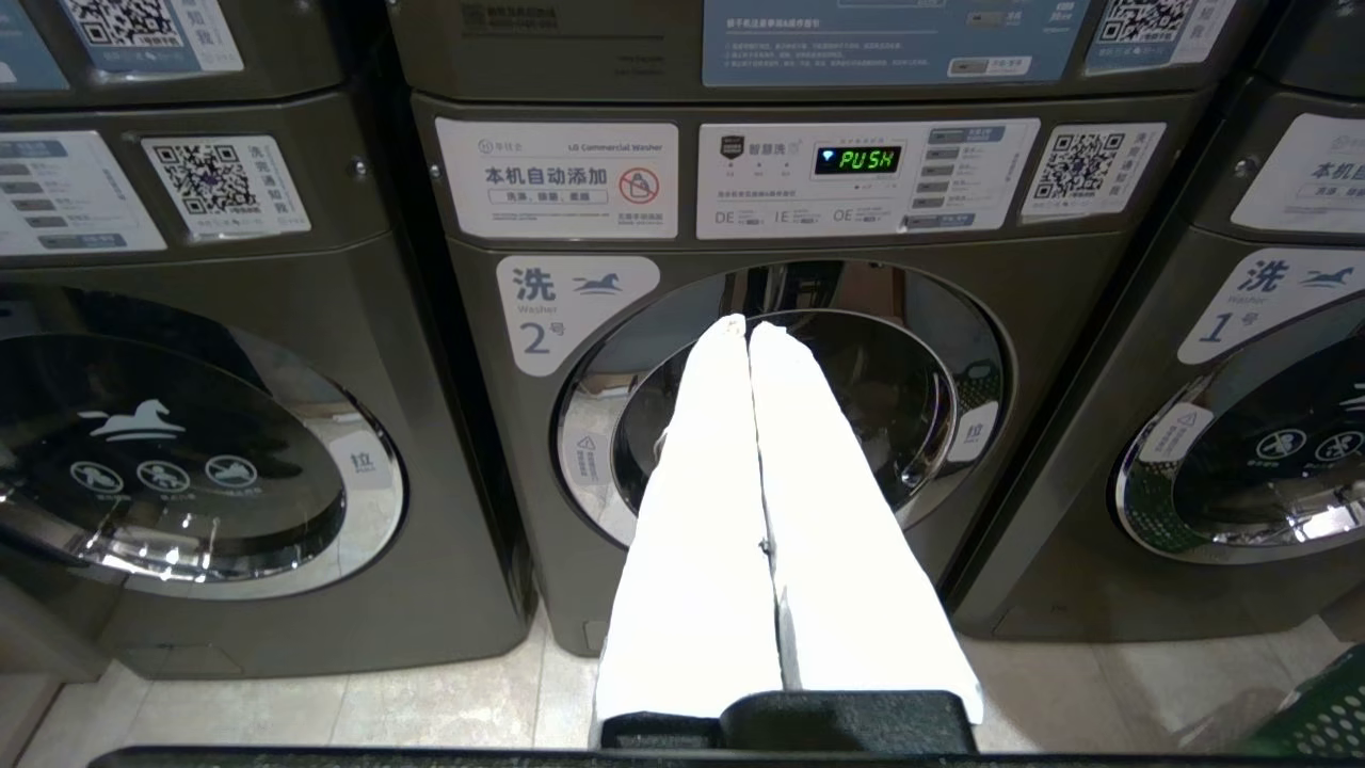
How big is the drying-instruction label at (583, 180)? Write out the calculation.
True size ≈ 18.9 cm
Edge pixels: (446, 178), (676, 182)
Size in pixels = √((676 − 446)² + (182 − 178)²) = 230 px
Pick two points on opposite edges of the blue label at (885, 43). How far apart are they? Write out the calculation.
True size ≈ 27.8 cm
Edge pixels: (704, 43), (1074, 43)
Size in pixels = 1074 − 704 = 370 px
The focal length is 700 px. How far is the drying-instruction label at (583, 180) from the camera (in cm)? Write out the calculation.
Depth = focal length × true size / size in pixels = 700 × 18.9 / 230 = 57.5 cm
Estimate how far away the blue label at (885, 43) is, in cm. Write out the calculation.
Depth = focal length × true size / size in pixels = 700 × 27.8 / 370 = 52.6 cm
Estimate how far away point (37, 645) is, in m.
1.09
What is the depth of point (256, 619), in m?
1.04
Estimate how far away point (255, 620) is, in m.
1.04
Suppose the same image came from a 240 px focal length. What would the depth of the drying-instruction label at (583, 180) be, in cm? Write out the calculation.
Depth = focal length × true size / size in pixels = 240 × 18.9 / 230 = 19.7 cm
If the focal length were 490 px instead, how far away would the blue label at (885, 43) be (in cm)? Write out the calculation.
Depth = focal length × true size / size in pixels = 490 × 27.8 / 370 = 36.8 cm
